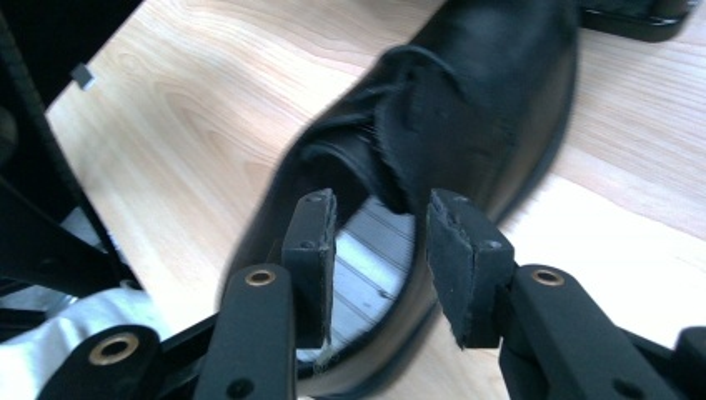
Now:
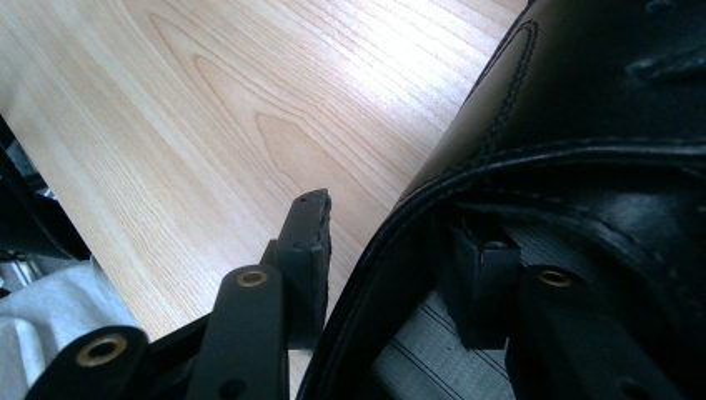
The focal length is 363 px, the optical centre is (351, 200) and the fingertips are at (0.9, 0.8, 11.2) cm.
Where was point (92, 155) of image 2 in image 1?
[136, 199]
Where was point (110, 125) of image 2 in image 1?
[151, 179]
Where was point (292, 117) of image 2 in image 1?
[267, 163]
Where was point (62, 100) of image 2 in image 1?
[121, 166]
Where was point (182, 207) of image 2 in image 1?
[194, 226]
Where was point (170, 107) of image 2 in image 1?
[192, 164]
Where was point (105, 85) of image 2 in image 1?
[151, 154]
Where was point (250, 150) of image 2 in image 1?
[240, 185]
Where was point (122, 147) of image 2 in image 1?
[157, 192]
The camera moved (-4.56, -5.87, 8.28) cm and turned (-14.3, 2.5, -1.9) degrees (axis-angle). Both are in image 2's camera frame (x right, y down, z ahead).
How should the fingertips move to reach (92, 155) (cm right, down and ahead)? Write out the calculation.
Match in image 1: (136, 199)
Lens distortion: small
With the camera's turn undone = (136, 199) rotated by (14.3, -2.5, 1.9) degrees = (107, 97)
Disparity in y = 97 - 155 = -58 px
Pixels from centre = 97 - 200 = -103 px
Depth = (focal length * move down - pixels from centre * move ahead) / disparity = (363 * (-5.87) - (-103) * 8.28) / (-58) = (-2130.81 - (-852.84)) / (-58) = -1277.97 / (-58) = 22.0 cm
Right of the camera ~ -15.9 cm
Down from the camera ~ -2.8 cm
Offset = (right, down, depth) - fingertips = (-15.9, -2.8, 22.0) - (0.9, 0.8, 11.2) = (-16.8, -3.6, 10.8) cm
Between the fingers? no
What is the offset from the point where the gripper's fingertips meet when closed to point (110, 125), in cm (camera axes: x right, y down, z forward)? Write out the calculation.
Match in image 1: (151, 179)
Lens distortion: small
With the camera's turn undone = (151, 179) rotated by (14.3, -2.5, 1.9) degrees = (121, 75)
Disparity in y = 75 - 125 = -50 px
Pixels from centre = 75 - 200 = -125 px
Depth = (focal length * move down - pixels from centre * move ahead) / disparity = (363 * (-5.87) - (-125) * 8.28) / (-50) = (-2130.81 - (-1035)) / (-50) = -1095.81 / (-50) = 21.9 cm
Right of the camera ~ -14.7 cm
Down from the camera ~ -4.6 cm
Offset = (right, down, depth) - fingertips = (-14.7, -4.6, 21.9) - (0.9, 0.8, 11.2) = (-15.6, -5.4, 10.7) cm
Between the fingers? no
